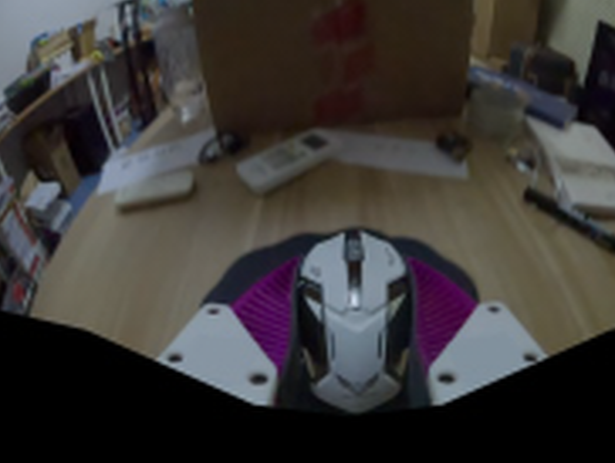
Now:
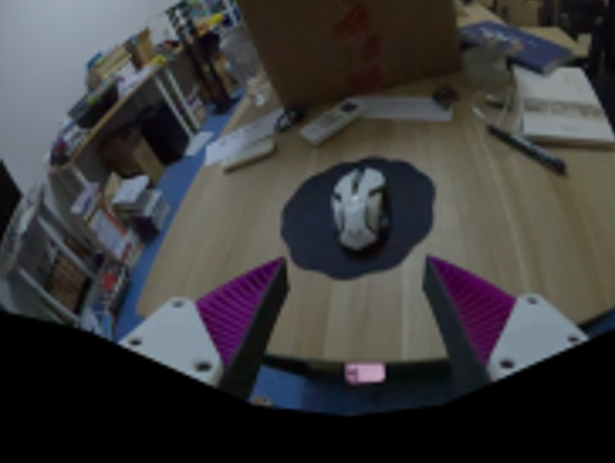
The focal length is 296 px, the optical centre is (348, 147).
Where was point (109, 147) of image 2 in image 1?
[32, 140]
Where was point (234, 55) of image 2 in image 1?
[167, 49]
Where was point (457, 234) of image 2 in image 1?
hidden
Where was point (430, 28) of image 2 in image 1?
[440, 52]
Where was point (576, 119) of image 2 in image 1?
[612, 185]
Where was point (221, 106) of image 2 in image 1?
[146, 122]
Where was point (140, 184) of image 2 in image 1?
[52, 191]
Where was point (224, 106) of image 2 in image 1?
[148, 122]
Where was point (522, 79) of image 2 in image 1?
[541, 133]
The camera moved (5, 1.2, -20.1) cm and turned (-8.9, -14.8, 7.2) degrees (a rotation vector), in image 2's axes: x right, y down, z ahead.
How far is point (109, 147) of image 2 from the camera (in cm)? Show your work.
Match in image 1: (32, 140)
Lens distortion: too large to triangulate
Depth by eye: about 163.0 cm
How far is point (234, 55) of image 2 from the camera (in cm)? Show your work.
Match in image 1: (167, 49)
Lens distortion: too large to triangulate
Depth by eye: about 66.0 cm
